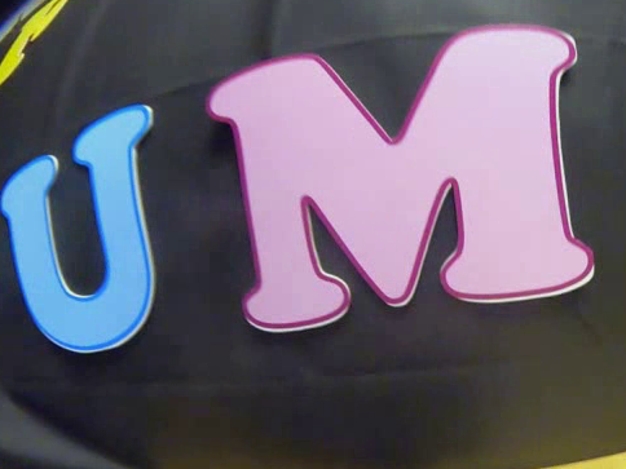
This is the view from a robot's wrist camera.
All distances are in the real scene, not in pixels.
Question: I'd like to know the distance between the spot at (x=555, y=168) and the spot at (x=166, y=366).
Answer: The distance is about 52.1 centimeters.

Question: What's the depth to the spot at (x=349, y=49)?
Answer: Looks like 38.0 centimeters.

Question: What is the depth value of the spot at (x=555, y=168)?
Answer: The spot at (x=555, y=168) sits about 34.0 centimeters away.

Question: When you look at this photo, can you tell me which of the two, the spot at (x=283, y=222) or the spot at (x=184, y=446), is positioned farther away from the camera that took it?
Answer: The spot at (x=184, y=446) is the more distant one.

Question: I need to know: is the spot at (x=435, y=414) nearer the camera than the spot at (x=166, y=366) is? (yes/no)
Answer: yes

